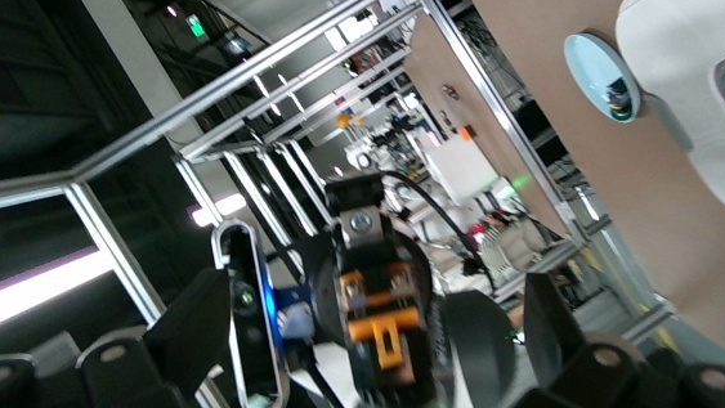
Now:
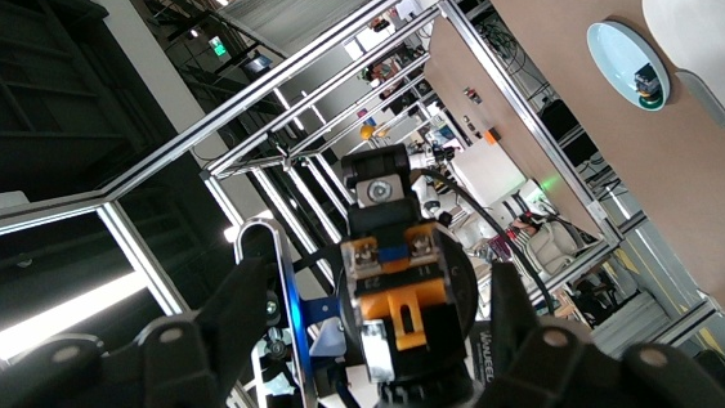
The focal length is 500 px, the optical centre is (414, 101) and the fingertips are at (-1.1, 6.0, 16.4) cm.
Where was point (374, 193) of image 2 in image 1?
[356, 224]
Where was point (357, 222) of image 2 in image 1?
[346, 258]
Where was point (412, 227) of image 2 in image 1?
[392, 264]
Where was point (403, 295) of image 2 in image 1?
[384, 321]
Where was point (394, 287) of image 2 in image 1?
[377, 315]
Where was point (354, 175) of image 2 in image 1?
[336, 201]
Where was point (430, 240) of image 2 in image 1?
[407, 275]
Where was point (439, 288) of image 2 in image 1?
[414, 316]
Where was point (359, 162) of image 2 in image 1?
[341, 190]
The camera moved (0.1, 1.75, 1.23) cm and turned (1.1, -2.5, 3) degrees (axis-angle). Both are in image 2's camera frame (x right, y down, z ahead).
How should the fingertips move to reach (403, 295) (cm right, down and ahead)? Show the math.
Same point in image 1: (384, 321)
Lens distortion: small
Without the rotation = (384, 321) rotated by (-1.1, 2.5, -3) degrees = (418, 333)
Disparity in y = 333 - 295 = 38 px
Pixels from centre = 333 - 101 = 232 px
Depth = (focal length * move down - pixels from centre * move ahead) / disparity = (500 * 1.75 - 232 * 1.23) / 38 = (875 - 285.36) / 38 = 589.64 / 38 = 15.5 cm
Right of the camera = (x - centre x) * depth / focal length = (403 - 414) * 15.5 / 500 = -0.3 cm
Down from the camera = (y - centre y) * depth / focal length = (295 - 101) * 15.5 / 500 = 6.0 cm
From the fingertips = (right, down, depth) - fingertips = (-0.3, 6.0, 15.5) - (-1.1, 6.0, 16.4) = (0.8, 0.0, -0.9) cm
Would the fingertips close on that exact spot? yes
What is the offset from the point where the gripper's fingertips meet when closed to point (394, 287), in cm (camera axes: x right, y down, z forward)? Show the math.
Same point in image 1: (377, 315)
Lens distortion: small
Without the rotation = (377, 315) rotated by (-1.1, 2.5, -3) degrees = (410, 327)
Disparity in y = 327 - 287 = 40 px
Pixels from centre = 327 - 101 = 226 px
Depth = (focal length * move down - pixels from centre * move ahead) / disparity = (500 * 1.75 - 226 * 1.23) / 40 = (875 - 277.98) / 40 = 597.02 / 40 = 14.9 cm
Right of the camera = (x - centre x) * depth / focal length = (394 - 414) * 14.9 / 500 = -0.6 cm
Down from the camera = (y - centre y) * depth / focal length = (287 - 101) * 14.9 / 500 = 5.5 cm
From the fingertips = (right, down, depth) - fingertips = (-0.6, 5.5, 14.9) - (-1.1, 6.0, 16.4) = (0.5, -0.5, -1.5) cm
Would the fingertips close on that exact spot? yes
